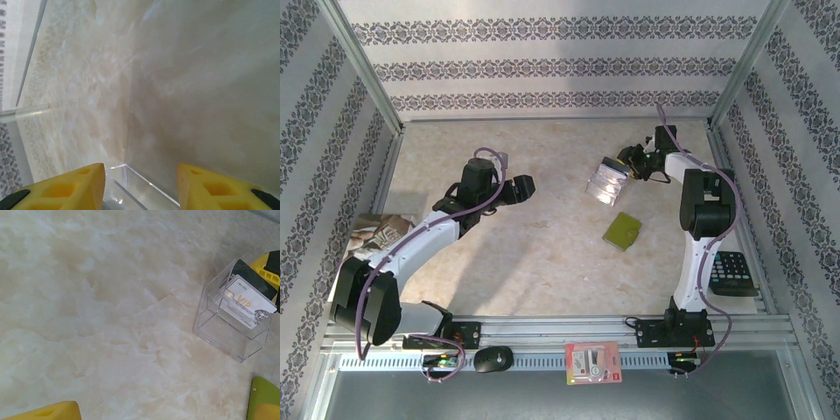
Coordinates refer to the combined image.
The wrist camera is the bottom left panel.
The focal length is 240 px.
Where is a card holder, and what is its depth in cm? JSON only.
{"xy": [233, 322], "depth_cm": 41.6}
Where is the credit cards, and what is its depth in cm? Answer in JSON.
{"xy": [249, 302], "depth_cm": 38.2}
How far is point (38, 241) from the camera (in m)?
0.271
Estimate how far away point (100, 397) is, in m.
0.253
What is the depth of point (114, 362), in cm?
27.4
